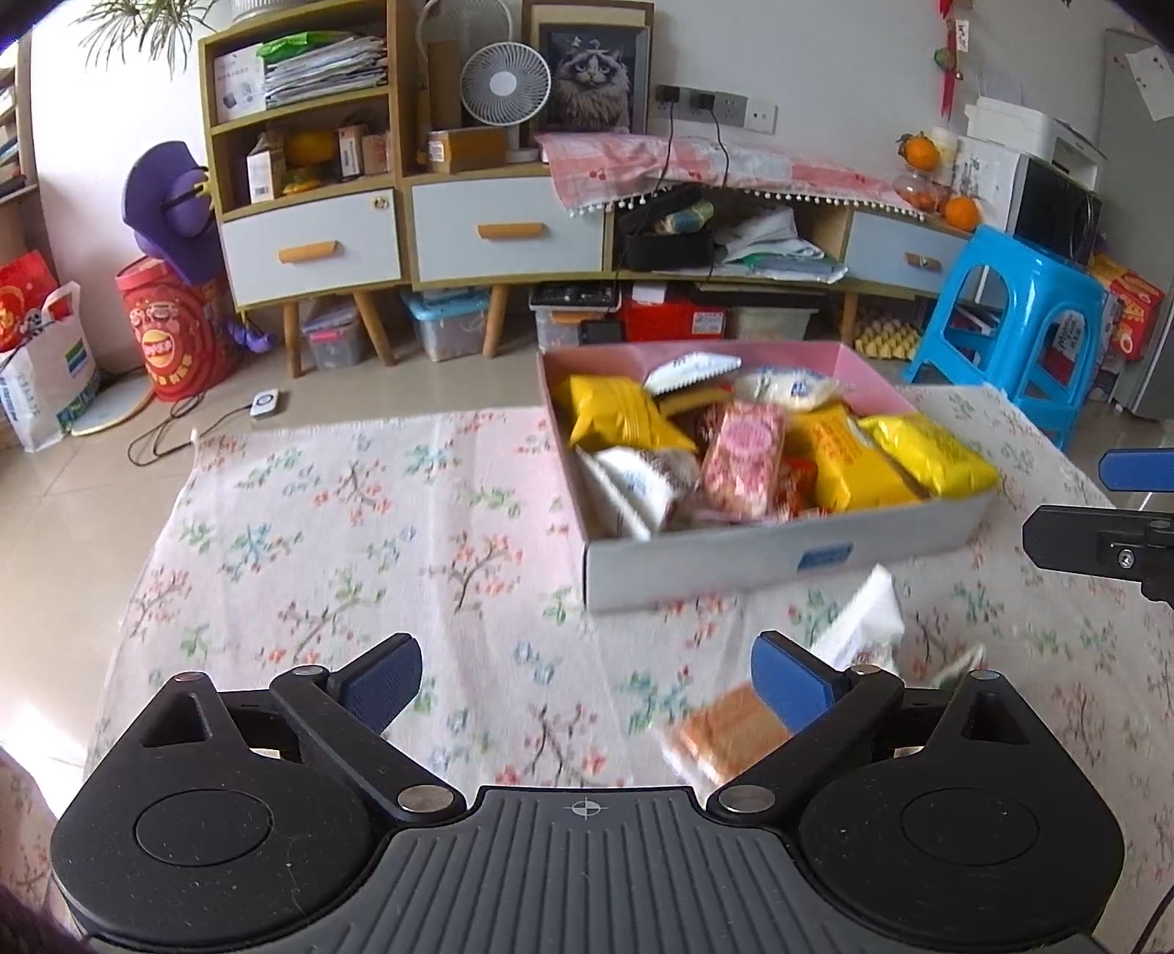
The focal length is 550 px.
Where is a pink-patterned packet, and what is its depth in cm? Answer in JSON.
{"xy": [739, 472], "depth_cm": 26.6}
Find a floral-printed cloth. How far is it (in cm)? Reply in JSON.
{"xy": [596, 170], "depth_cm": 87.8}
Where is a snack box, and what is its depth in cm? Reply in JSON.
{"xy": [625, 574], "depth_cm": 24.6}
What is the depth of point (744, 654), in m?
0.25
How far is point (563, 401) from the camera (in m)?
0.36
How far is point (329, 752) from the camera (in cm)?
6.7
